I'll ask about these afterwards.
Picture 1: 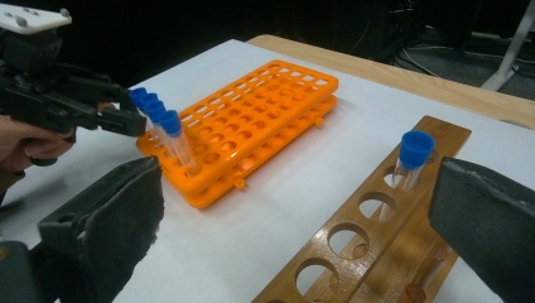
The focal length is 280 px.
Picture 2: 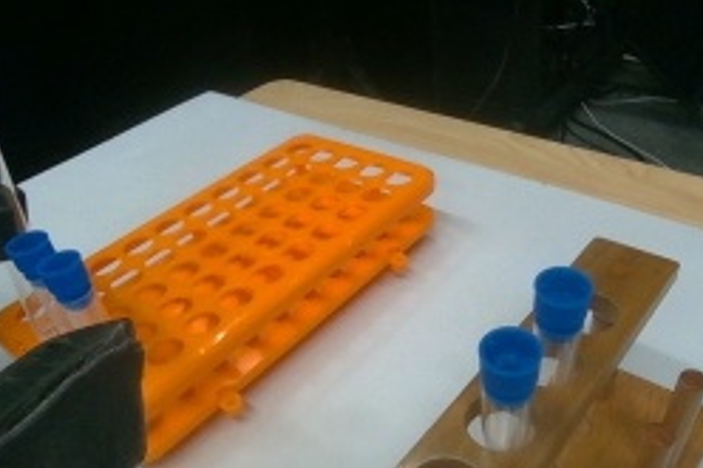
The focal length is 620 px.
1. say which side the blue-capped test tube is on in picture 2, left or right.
right
